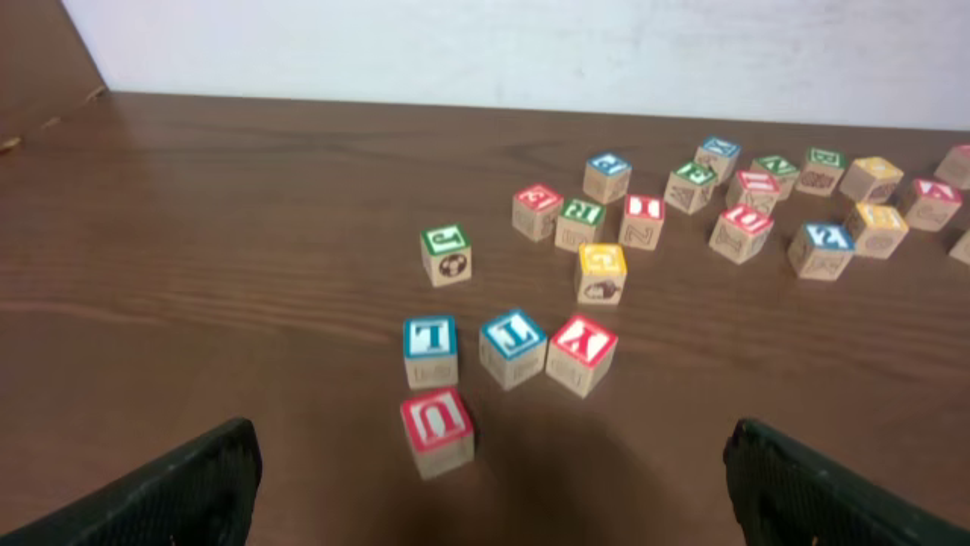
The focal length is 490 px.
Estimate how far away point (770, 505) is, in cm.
7.8
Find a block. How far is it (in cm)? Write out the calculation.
Pixel: (584, 342)
Edges: (561, 382), (600, 324)
Size in the image = √((600 − 561)² + (382 − 324)²) = 70 px
True size ≈ 4.2 cm
Distance = focal length × true size ÷ size in the image = 490 × 4.2 ÷ 70 = 29.4 cm
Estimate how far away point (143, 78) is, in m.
0.604
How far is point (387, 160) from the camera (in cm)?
49.1
